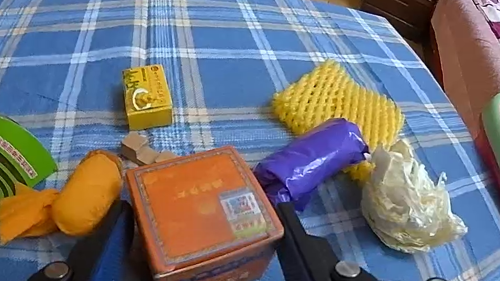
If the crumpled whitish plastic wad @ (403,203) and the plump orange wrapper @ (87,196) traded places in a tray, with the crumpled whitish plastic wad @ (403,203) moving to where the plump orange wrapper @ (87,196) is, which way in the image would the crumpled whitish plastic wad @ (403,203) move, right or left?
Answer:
Left.
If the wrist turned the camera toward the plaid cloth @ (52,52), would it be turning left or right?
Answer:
Left.
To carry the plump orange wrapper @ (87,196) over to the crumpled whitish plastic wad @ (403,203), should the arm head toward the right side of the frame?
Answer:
Yes.
